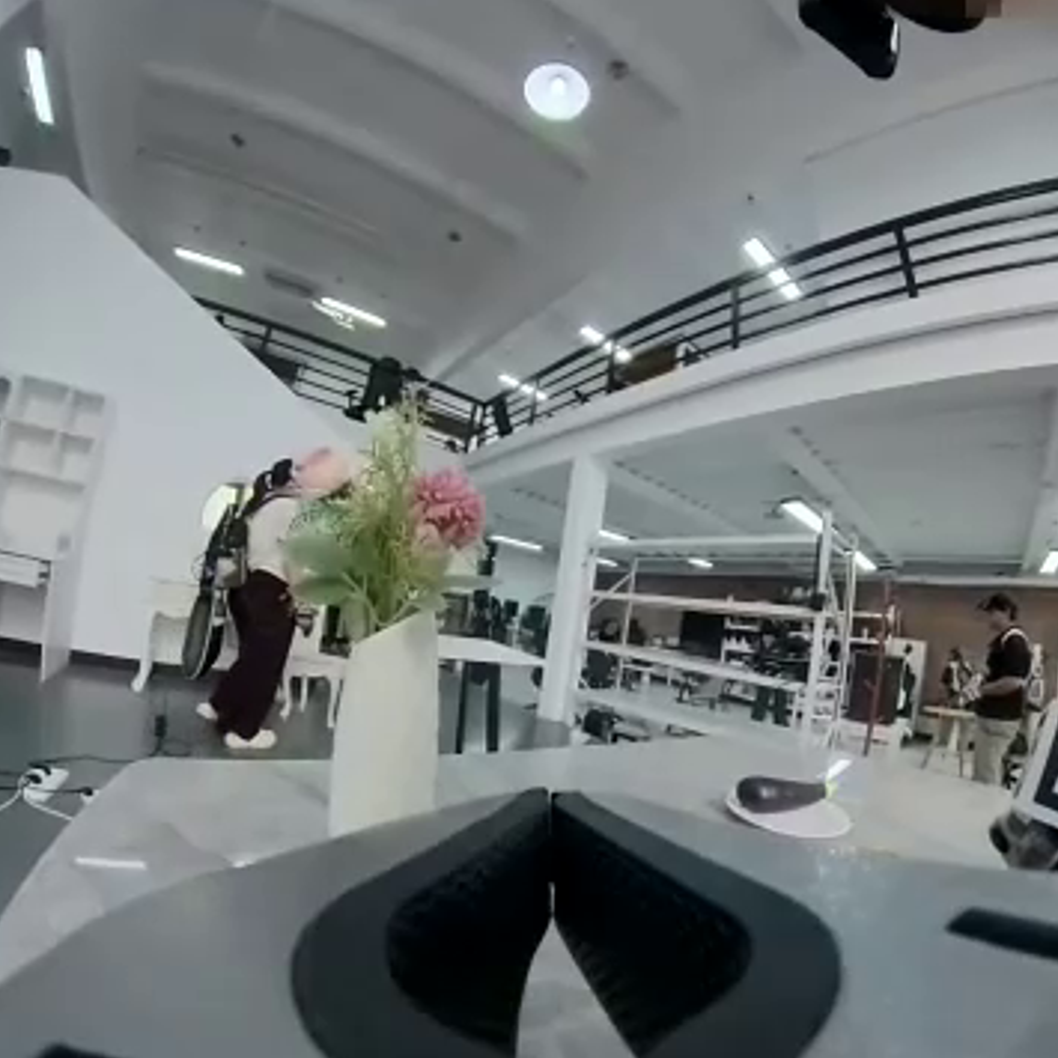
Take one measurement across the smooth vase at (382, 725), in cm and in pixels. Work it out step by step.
Physical size ≈ 6.4 cm
Opposite edges: (337, 722), (435, 729)
Size in the image = √((435 - 337)² + (729 - 722)²) = 98 px
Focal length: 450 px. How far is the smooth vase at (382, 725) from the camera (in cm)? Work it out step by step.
Depth = focal length × physical size / size in the image = 450 × 6.4 / 98 = 29.4 cm
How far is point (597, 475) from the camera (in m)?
3.809
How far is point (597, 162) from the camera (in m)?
4.051
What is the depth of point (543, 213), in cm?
490.3
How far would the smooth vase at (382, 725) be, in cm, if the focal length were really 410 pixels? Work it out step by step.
Depth = focal length × physical size / size in the image = 410 × 6.4 / 98 = 26.8 cm
